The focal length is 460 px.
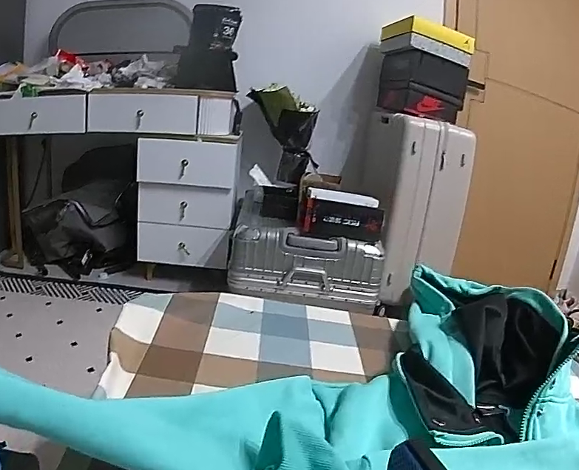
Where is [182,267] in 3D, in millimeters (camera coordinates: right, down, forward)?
(-396, 120, 1645)

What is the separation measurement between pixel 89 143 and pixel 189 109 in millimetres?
652

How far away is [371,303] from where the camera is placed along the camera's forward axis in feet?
4.431

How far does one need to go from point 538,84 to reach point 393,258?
3.965 ft

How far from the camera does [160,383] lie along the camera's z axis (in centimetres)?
40.3

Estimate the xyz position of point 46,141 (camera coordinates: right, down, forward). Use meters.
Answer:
(-1.025, -0.447, 1.747)

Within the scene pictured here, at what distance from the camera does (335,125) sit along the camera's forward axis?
73.05 inches

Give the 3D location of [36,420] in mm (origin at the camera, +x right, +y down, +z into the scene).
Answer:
(-131, 96, 196)

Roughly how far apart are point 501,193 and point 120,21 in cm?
179.0

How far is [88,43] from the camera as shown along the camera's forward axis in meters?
1.618

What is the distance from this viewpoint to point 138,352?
1.437ft

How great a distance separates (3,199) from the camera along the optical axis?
1.560 metres

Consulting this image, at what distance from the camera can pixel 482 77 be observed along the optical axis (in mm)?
1821

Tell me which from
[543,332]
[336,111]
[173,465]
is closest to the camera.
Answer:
[173,465]

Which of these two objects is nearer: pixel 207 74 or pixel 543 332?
pixel 543 332

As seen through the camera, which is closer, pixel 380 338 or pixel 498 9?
pixel 380 338

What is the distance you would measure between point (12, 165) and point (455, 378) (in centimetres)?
162.8

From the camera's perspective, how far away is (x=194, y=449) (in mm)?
254

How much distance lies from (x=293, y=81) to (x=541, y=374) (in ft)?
5.151

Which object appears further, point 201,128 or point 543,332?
point 201,128

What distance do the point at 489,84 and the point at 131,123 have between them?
1.513 m

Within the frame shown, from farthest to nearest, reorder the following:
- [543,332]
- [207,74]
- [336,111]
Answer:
[336,111]
[207,74]
[543,332]

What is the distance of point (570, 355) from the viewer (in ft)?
1.337
